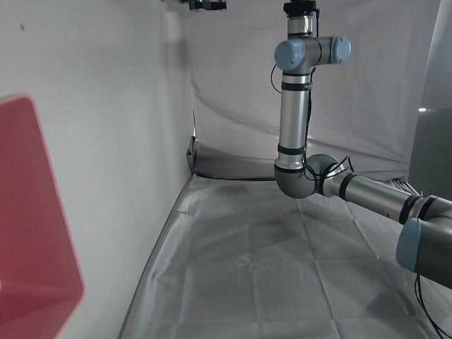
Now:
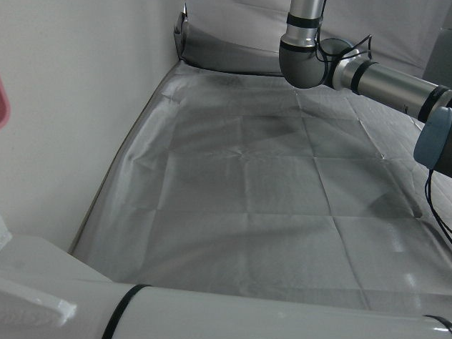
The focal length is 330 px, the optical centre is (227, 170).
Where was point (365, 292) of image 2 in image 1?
out of view
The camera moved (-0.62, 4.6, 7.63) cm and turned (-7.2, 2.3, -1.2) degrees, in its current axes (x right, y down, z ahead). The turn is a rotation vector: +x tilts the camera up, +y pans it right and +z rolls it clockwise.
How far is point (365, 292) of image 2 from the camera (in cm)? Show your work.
In image 1: out of view, so can't triangulate
Depth ≈ 50.3 cm
